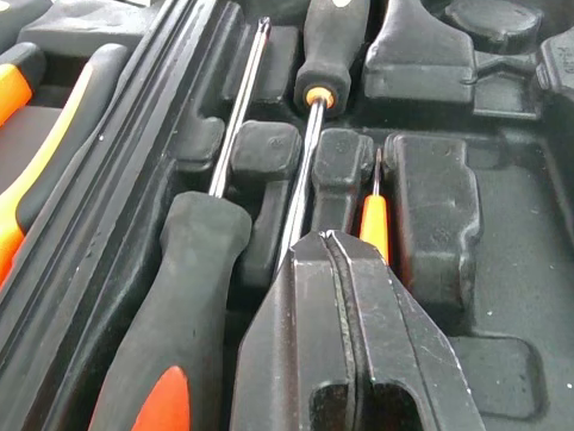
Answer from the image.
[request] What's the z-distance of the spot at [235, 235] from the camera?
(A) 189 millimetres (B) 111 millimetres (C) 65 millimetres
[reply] (B) 111 millimetres
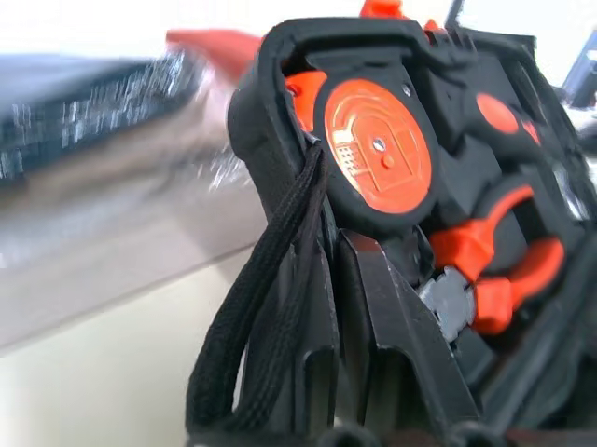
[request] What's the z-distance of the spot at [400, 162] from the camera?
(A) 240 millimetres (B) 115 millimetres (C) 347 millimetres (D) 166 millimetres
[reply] (B) 115 millimetres
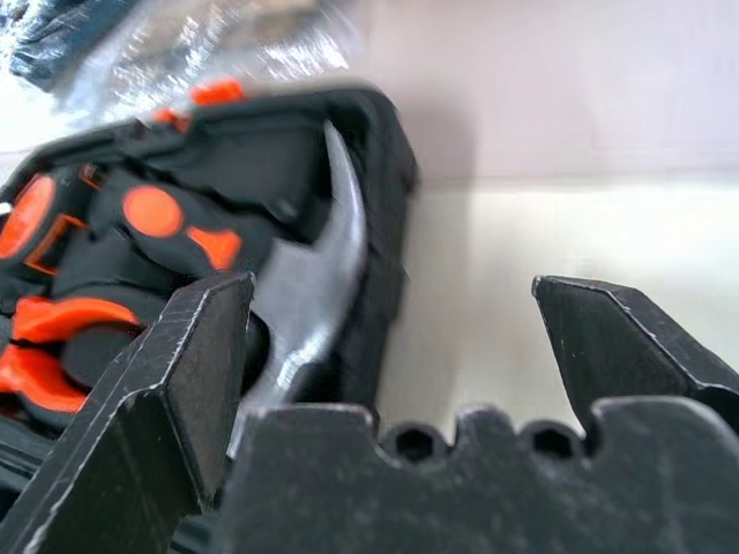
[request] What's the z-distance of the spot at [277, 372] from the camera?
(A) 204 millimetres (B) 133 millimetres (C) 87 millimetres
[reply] (B) 133 millimetres
